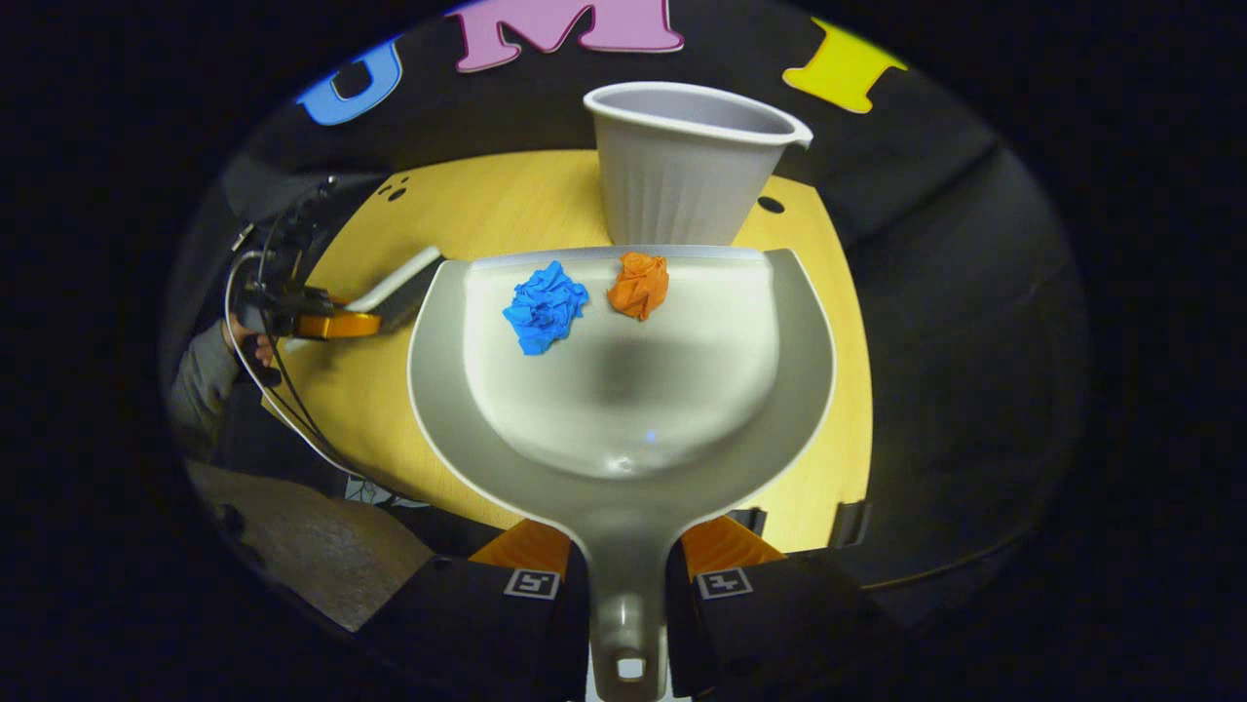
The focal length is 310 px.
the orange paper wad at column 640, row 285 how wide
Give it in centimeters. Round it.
3 cm wide.

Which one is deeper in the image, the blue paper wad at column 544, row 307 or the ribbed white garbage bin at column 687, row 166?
The ribbed white garbage bin is deeper.

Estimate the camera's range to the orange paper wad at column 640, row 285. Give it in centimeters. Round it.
The depth is 16 cm.

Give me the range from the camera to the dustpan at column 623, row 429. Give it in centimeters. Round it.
15 cm or so.

